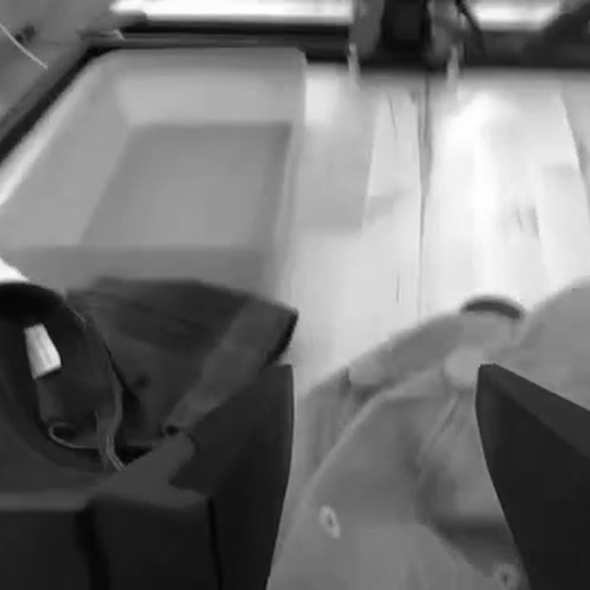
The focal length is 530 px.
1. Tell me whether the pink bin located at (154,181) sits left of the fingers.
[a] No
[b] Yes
b
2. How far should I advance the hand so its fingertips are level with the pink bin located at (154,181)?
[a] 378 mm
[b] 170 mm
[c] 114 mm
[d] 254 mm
a
